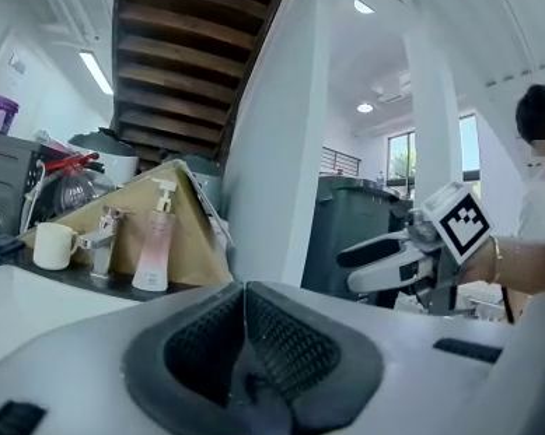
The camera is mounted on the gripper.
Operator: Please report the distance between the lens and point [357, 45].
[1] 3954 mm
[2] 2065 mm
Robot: 2
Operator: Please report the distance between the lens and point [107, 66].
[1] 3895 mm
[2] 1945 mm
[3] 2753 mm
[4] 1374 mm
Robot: 2
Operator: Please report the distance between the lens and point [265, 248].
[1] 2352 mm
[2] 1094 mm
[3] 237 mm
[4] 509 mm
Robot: 2
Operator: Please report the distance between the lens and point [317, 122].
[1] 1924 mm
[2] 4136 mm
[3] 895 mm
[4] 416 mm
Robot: 3
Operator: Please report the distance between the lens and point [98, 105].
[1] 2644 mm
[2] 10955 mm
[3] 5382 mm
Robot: 1
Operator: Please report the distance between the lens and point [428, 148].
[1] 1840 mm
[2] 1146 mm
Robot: 2
